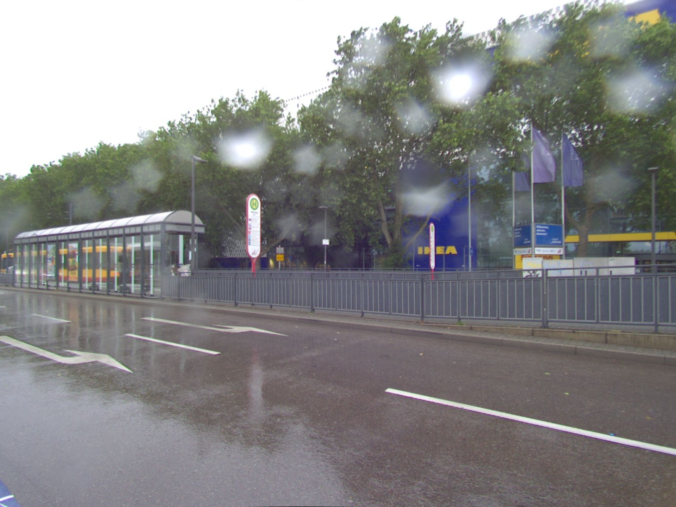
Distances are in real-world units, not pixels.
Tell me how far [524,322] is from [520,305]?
0.36m

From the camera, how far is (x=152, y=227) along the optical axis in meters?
14.6

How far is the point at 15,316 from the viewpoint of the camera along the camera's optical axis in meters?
11.6

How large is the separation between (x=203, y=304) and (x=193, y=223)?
3651 mm

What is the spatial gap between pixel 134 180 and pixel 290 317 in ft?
130

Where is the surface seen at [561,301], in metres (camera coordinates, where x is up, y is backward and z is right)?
(-0.75, -7.08, 3.57)

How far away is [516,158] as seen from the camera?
28.0m

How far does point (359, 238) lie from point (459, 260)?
14.9 metres

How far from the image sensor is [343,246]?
58561 mm

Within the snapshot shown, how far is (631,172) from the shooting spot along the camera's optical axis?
98.5ft

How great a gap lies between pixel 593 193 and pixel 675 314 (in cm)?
3214

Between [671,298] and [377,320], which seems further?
[377,320]

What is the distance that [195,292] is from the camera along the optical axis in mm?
12908

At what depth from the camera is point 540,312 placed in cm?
722

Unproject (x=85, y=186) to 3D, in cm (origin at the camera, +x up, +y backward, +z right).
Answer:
(855, -5296, -3312)

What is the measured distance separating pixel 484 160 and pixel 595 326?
2348 centimetres

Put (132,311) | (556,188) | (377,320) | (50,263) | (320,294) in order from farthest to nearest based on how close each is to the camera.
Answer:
(556,188) → (50,263) → (132,311) → (320,294) → (377,320)

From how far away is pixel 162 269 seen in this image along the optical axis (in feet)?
46.4

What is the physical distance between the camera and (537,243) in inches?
1185

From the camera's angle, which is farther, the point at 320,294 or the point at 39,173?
the point at 39,173

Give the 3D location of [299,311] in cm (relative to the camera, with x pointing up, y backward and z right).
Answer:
(-140, -1039, -97)

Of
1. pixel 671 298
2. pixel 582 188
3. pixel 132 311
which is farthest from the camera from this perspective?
pixel 582 188
